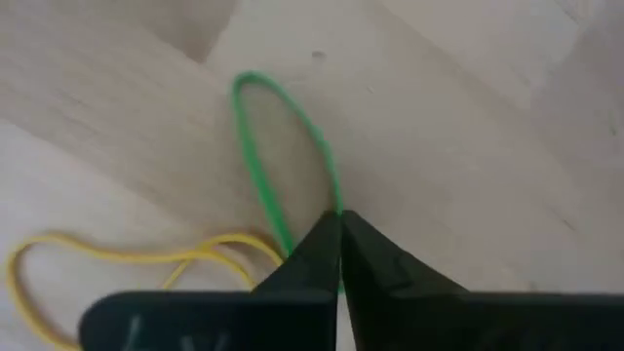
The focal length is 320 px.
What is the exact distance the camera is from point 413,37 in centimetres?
10.1

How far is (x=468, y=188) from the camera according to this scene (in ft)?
0.365

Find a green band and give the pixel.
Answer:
(279,146)

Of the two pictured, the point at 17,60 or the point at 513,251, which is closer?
the point at 17,60

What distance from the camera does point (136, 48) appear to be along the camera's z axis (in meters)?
0.094

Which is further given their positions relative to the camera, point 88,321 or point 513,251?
point 513,251

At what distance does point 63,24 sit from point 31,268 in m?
0.077

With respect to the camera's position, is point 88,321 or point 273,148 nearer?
point 88,321

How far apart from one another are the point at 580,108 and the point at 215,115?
0.125 m

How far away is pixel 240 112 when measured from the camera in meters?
0.100

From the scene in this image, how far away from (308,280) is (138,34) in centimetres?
8.6

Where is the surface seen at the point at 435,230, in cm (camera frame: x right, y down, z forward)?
(4.5, 2.0, 11.3)

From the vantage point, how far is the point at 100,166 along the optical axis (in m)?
0.098

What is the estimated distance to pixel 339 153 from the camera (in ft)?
0.344

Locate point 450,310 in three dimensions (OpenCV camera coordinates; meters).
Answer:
(0.018, 0.018, 0.040)

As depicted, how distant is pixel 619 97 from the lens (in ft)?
0.363

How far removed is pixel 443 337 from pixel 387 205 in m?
0.068

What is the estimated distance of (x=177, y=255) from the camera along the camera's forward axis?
0.341ft
